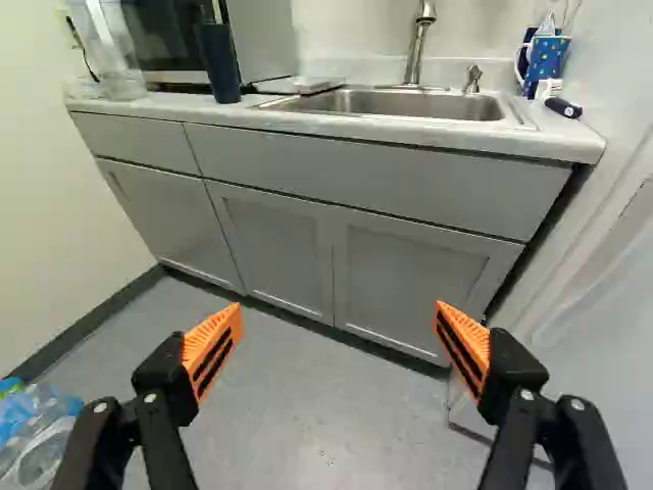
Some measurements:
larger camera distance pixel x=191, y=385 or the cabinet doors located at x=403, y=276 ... The cabinet doors located at x=403, y=276
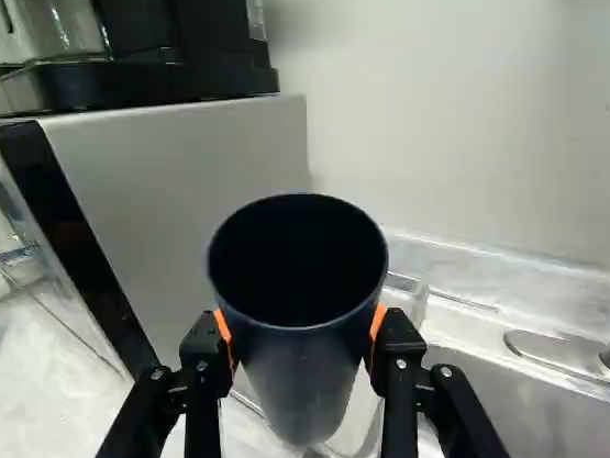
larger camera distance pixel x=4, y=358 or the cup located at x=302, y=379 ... Pixel x=4, y=358
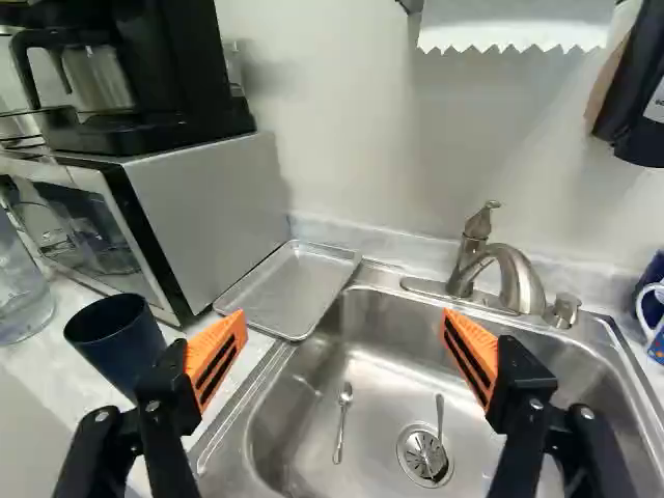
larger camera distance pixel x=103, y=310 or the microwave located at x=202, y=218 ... The microwave located at x=202, y=218
